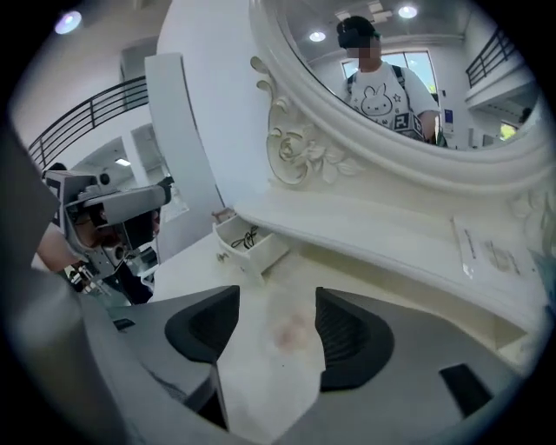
From where the picture was taken, point (377, 193) is about 17.6 centimetres away.
Point (283, 320) has a depth from the camera of 15.4 centimetres.
Measured from the camera, point (205, 275) is 25.7 centimetres away.
The camera sees point (393, 193) at a depth of 15.6 centimetres.
The camera sees point (271, 266) at a depth of 24.1 centimetres.
